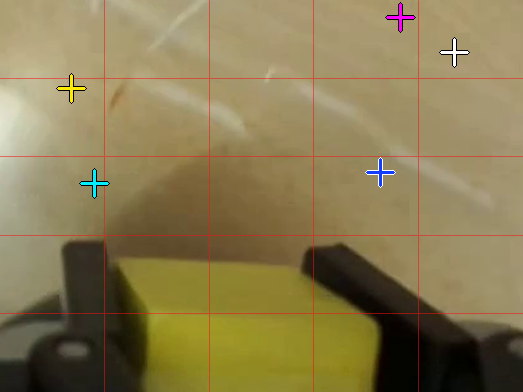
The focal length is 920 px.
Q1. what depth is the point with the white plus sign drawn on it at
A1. 28.3 cm

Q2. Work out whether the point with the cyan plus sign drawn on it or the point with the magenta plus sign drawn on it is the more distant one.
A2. the point with the cyan plus sign drawn on it

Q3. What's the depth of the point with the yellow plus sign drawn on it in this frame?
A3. 30.9 cm

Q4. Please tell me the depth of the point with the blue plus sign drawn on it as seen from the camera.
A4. 30.3 cm

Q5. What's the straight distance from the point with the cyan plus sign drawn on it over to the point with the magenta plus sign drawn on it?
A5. 11.5 cm

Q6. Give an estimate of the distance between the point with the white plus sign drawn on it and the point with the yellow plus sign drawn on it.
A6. 11.9 cm

